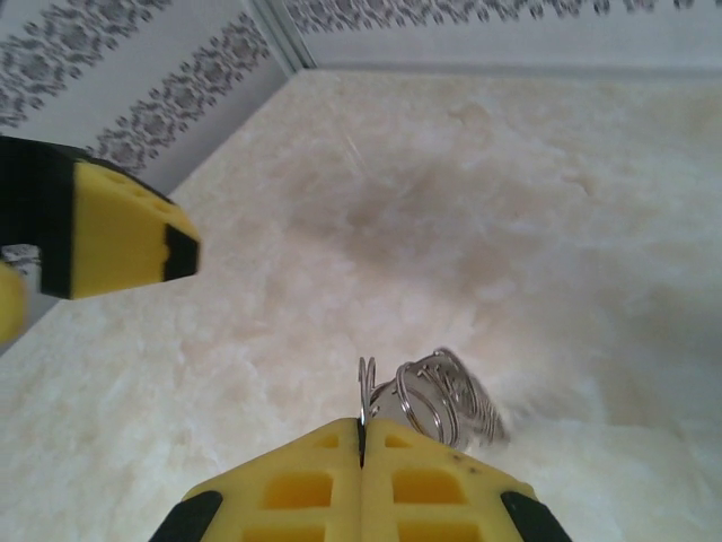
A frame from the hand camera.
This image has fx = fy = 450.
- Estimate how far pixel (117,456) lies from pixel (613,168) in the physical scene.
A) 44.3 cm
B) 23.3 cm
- A
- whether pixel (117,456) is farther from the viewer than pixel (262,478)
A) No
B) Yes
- B
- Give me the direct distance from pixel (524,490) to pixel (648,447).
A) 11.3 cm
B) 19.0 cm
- B
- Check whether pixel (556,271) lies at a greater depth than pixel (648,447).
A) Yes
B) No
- A
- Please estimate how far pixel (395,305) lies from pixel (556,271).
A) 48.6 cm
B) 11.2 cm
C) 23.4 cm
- B
